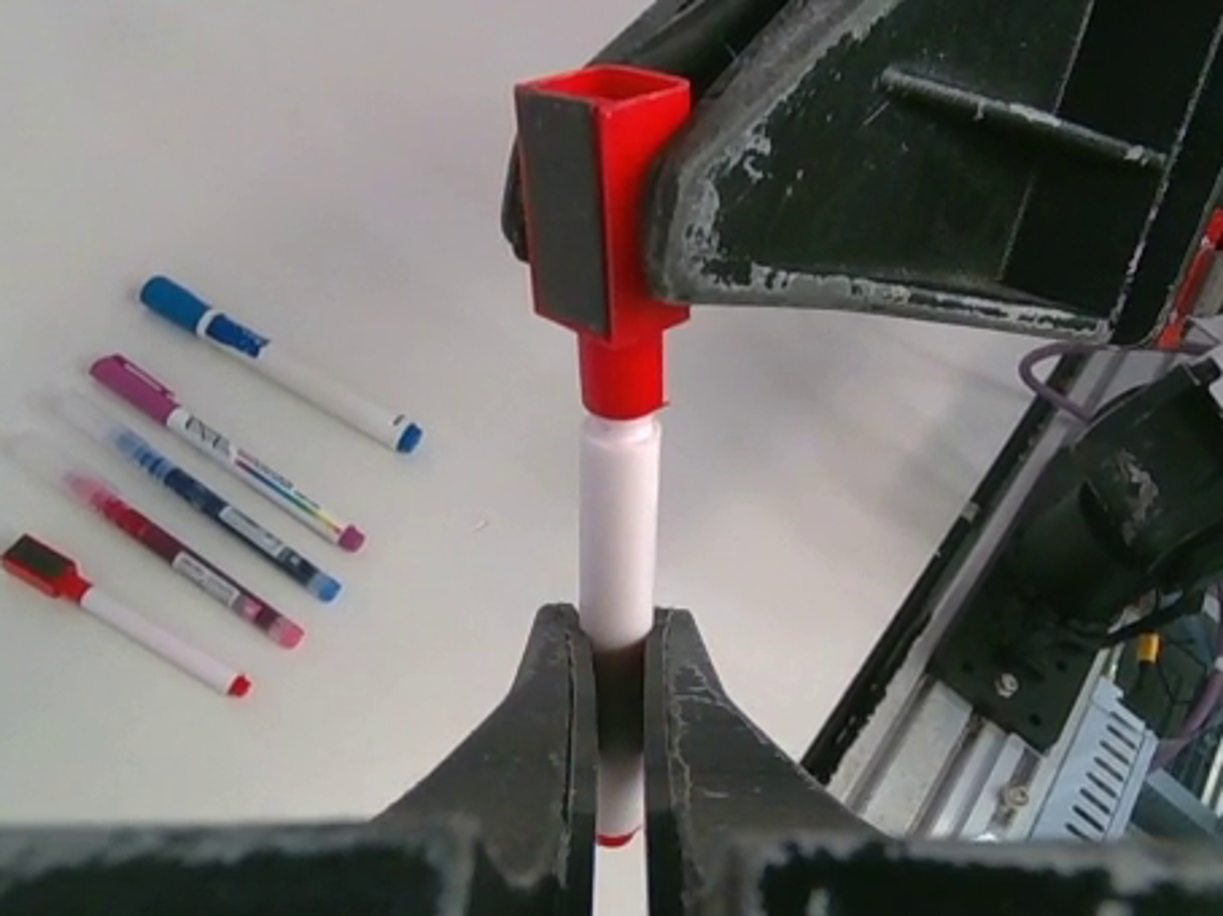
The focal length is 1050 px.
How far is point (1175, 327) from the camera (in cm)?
14.4
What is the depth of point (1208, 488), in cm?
43.7
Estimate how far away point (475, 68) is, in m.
0.657
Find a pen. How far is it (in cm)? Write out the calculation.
Location: (114, 373)
Opposite edges: (98, 361), (362, 543)
Span in the image = sqrt((362 - 98)**2 + (543 - 361)**2) = 321 px
True span ~ 14.1 cm
Distance from the camera = focal length * true span / span in the image = 1050 * 14.1 / 321 = 46.1 cm
